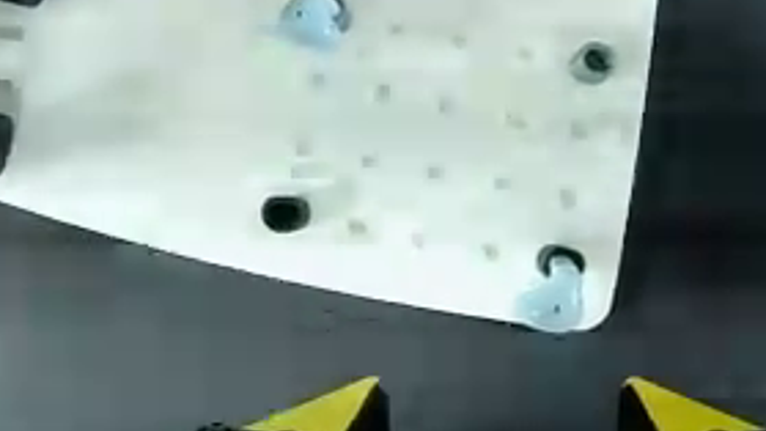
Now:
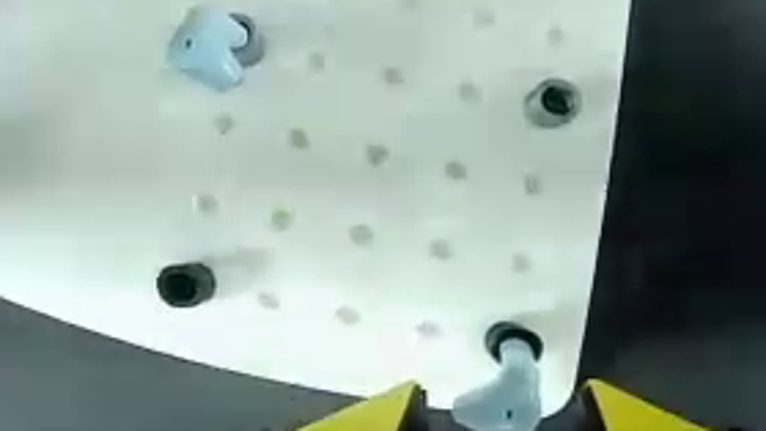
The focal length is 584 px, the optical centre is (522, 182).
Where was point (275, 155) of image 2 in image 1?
[362, 106]
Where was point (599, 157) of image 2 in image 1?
[633, 109]
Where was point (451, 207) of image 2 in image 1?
[509, 149]
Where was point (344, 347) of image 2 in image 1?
[419, 267]
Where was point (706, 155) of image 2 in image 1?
[726, 110]
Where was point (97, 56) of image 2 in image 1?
[201, 27]
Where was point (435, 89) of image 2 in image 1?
[494, 52]
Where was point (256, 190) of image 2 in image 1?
[346, 136]
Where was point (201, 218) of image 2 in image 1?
[298, 160]
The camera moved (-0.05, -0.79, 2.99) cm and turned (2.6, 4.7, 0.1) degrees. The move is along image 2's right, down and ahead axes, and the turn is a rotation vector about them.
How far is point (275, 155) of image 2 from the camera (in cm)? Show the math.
Match in image 1: (362, 106)
Lens distortion: too large to triangulate
Estimated depth ≈ 13.3 cm
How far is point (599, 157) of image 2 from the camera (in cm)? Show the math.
Match in image 1: (633, 109)
Lens distortion: small
With the camera's turn undone = (633, 109) rotated by (-2.6, -4.7, -0.1) degrees = (584, 136)
Shift in y = 136 - 157 = -21 px
Pixels from centre = 136 - 182 = -46 px
Depth = (focal length * move down - pixels from centre * move ahead) / shift = (584 * (-0.79) - (-46) * 2.99) / (-21) = (-461.36 - (-137.54)) / (-21) = -323.82 / (-21) = 15.4 cm
